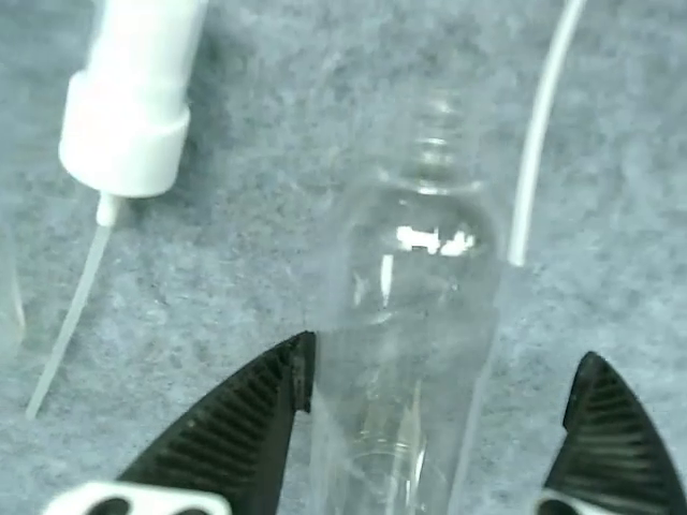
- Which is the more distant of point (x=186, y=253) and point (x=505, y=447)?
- Point (x=505, y=447).
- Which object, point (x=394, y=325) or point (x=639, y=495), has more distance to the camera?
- Point (x=394, y=325).
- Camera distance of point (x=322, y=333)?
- Approx. 14 cm.
